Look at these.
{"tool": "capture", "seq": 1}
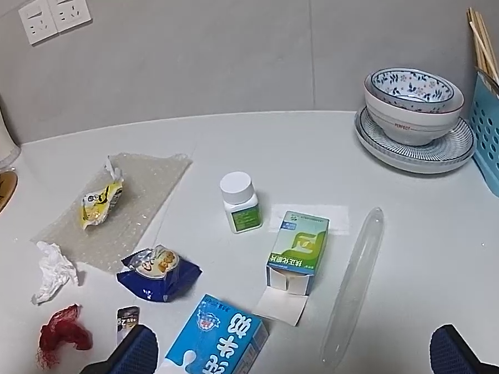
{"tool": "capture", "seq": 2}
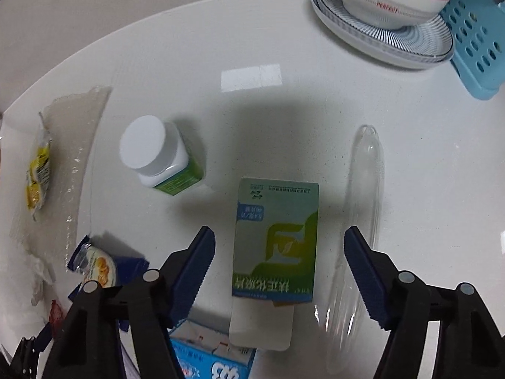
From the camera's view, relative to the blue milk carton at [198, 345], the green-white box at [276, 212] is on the right.
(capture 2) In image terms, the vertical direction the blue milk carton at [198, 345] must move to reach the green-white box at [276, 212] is up.
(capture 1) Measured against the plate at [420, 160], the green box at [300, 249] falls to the left in the image.
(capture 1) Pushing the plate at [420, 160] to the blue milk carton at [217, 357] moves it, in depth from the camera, closer
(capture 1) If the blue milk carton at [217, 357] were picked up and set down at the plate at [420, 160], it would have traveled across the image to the right.
